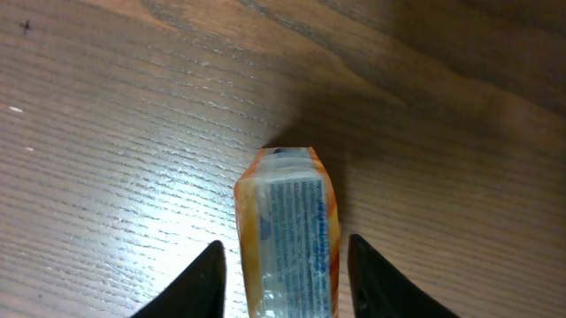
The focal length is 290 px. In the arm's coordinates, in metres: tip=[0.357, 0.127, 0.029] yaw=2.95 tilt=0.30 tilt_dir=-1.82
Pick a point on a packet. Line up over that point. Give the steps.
Packet: pixel (284, 193)
Spot straight below the gripper: (279, 263)
Offset right in the image ≈ 0.001 m
Offset up in the image ≈ 0.029 m
Image right, in the arm's axes = (cos(yaw), sin(yaw)) = (cos(2.95), sin(2.95)) = (-0.982, 0.190)
Image up, in the arm's axes = (-sin(yaw), cos(yaw)) = (-0.190, -0.982)
Move = offset right * image right + offset up * image up = 0.001 * (-0.982, 0.190) + 0.029 * (-0.190, -0.982) = (-0.006, -0.028) m
Target = tip + move = (0.357, 0.127) + (-0.006, -0.028) = (0.351, 0.099) m
Distance to move = sqrt((-0.006)^2 + (-0.028)^2) = 0.029 m
Lined up already (within 0.02 m)? 0.029 >= 0.02, so no
